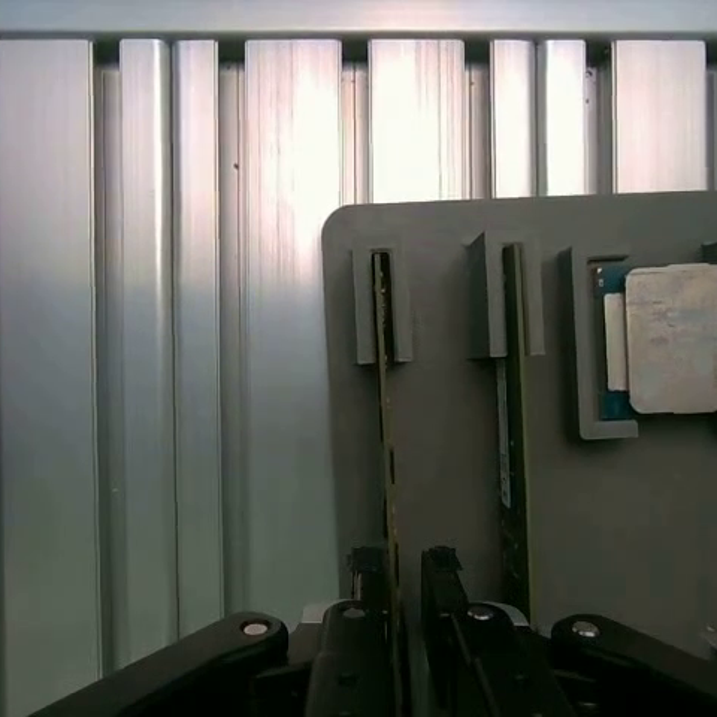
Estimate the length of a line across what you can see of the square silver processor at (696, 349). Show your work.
Actual size ≈ 4.3 cm
Opposite edges: (696, 265), (696, 413)
Apparent size = 413 - 265 = 148 px
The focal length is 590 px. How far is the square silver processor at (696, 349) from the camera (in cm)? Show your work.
Distance from the camera = focal length · actual size / apparent size = 590 · 4.3 / 148 = 17.1 cm
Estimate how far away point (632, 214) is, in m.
0.184
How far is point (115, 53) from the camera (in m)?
0.192
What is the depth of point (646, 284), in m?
0.170
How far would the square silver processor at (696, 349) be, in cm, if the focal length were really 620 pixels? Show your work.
Distance from the camera = focal length · actual size / apparent size = 620 · 4.3 / 148 = 18.0 cm
